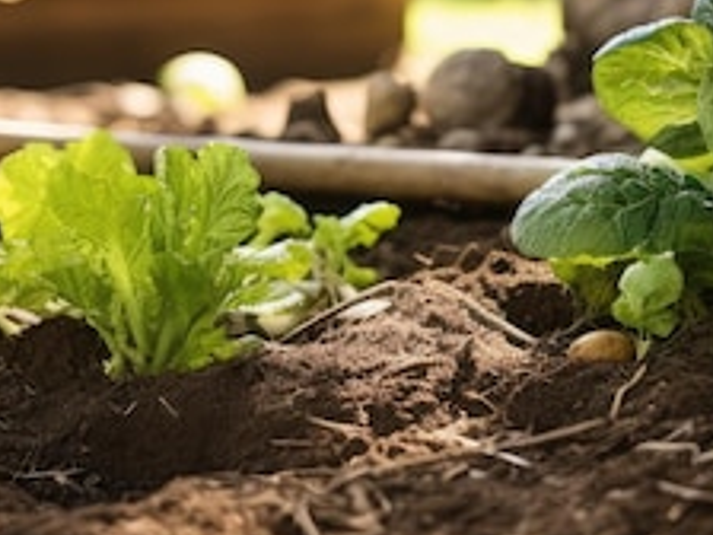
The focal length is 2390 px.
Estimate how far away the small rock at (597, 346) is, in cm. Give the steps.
Opposite edges: (567, 346), (637, 346)
Actual size ~ 9.9 cm
Size in the image = 637 - 567 = 70 px
Depth = focal length * actual size / size in the image = 2390 * 9.9 / 70 = 338.0 cm
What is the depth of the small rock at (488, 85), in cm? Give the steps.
Opposite edges: (419, 92), (557, 94)
Actual size ~ 30.6 cm
Size in the image = sqrt((557 - 419)**2 + (94 - 92)**2) = 138 px
Depth = focal length * actual size / size in the image = 2390 * 30.6 / 138 = 530.0 cm
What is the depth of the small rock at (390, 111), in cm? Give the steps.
Opposite edges: (388, 72), (388, 137)
Actual size ~ 14.6 cm
Size in the image = 137 - 72 = 65 px
Depth = focal length * actual size / size in the image = 2390 * 14.6 / 65 = 536.8 cm
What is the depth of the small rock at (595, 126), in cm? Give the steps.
Opposite edges: (547, 144), (638, 144)
Actual size ~ 19.3 cm
Size in the image = 638 - 547 = 91 px
Depth = focal length * actual size / size in the image = 2390 * 19.3 / 91 = 506.9 cm
